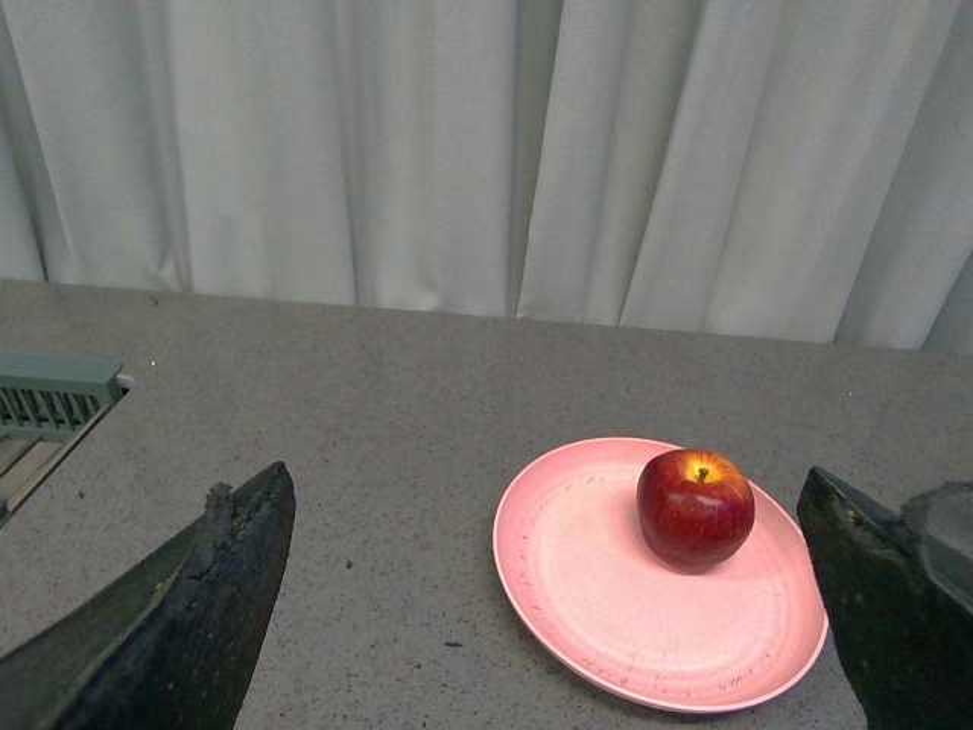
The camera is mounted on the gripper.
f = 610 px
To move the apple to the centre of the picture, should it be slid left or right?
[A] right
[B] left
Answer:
B
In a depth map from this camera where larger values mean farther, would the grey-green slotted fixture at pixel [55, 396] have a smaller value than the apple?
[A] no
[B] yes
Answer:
A
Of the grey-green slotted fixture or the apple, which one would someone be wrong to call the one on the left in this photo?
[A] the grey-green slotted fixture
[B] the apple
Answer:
B
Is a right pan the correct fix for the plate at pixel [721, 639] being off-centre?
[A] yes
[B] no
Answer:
A
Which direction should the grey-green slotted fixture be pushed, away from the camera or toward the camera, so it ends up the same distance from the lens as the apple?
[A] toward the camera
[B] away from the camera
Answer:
A
